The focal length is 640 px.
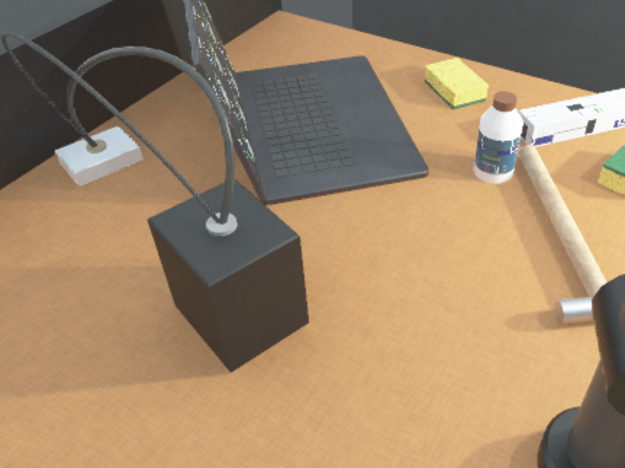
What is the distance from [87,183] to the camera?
917 millimetres

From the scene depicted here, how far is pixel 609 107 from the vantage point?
91.6 cm

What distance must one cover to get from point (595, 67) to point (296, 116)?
2.387 ft

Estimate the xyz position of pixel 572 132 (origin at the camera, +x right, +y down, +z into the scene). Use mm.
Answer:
(388, -152, 922)

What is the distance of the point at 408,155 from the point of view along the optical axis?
905 millimetres

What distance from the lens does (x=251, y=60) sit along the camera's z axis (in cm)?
115.5

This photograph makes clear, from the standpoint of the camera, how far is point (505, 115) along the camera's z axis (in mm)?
805

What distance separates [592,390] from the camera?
1.571 feet

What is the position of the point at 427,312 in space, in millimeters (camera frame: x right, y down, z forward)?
(130, 88, 711)

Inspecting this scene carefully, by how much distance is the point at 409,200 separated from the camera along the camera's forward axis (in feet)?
2.795

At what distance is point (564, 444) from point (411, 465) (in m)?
0.139

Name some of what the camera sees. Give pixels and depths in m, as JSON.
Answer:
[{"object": "box", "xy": [582, 116], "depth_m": 0.906}, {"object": "laptop", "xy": [303, 118], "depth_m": 0.987}, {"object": "bottle", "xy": [498, 139], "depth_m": 0.818}]

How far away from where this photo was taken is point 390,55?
114.4 cm
